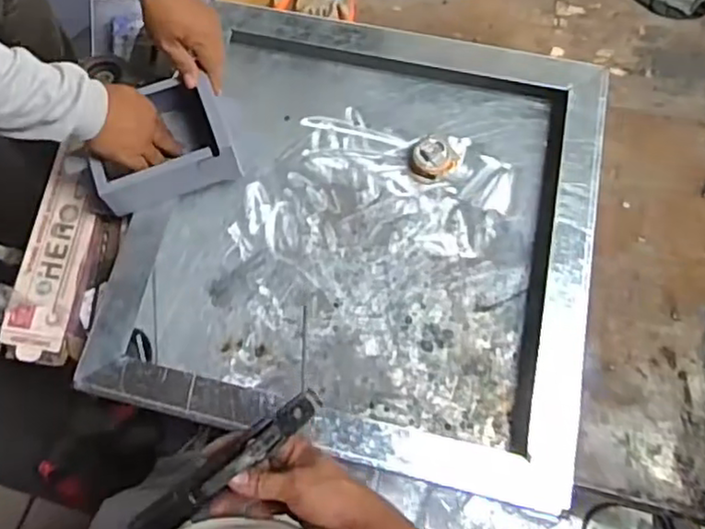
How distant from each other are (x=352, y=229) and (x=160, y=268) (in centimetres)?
28.3

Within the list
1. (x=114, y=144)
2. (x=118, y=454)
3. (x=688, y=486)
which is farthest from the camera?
(x=118, y=454)

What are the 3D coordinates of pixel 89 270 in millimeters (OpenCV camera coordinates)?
(-379, 7, 918)

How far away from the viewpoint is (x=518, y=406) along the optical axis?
88.5cm

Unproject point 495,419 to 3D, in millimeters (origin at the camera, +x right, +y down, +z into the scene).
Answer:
(176, 191, 884)

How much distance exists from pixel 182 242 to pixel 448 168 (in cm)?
40.0

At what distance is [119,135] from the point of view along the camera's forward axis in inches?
30.75

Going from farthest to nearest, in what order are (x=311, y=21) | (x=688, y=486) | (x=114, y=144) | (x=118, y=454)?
(x=118, y=454) → (x=311, y=21) → (x=688, y=486) → (x=114, y=144)

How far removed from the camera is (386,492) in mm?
1500

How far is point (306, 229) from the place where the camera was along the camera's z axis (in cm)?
93.5

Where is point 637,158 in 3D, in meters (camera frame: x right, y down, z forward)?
(0.402, -0.156, 0.963)

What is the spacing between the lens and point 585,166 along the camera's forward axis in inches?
35.56

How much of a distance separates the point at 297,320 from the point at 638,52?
68.3 cm

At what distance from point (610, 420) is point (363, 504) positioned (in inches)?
17.07

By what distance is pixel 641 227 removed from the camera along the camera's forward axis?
946 mm

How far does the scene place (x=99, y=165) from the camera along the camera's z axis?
0.807 metres

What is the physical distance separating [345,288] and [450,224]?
0.173 m

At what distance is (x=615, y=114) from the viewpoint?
0.962 meters

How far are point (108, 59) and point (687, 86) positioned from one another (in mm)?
904

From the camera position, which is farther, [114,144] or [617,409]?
[617,409]

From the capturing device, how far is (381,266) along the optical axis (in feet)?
3.051

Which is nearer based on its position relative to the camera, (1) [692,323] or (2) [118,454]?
(1) [692,323]

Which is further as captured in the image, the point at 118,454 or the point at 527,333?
the point at 118,454
